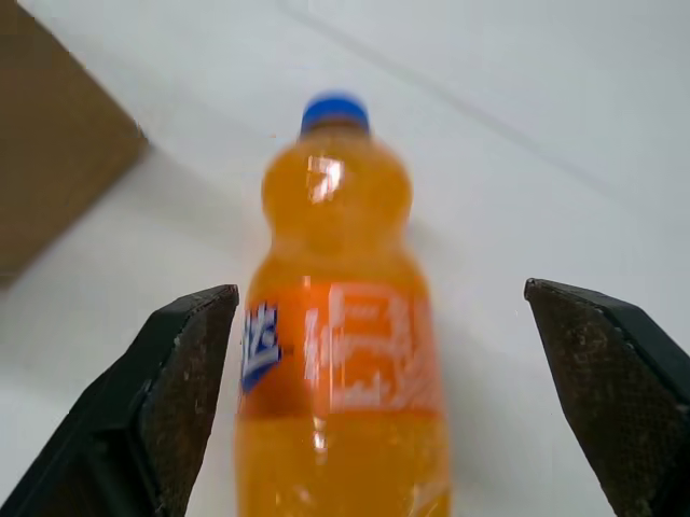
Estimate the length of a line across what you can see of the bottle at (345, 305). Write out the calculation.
True span ~ 5.4 cm
Edges: (246, 305), (428, 305)
Span in pixels = 428 - 246 = 182 px
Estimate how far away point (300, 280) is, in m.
0.12
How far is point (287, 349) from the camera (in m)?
0.11
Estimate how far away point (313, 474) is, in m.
0.10
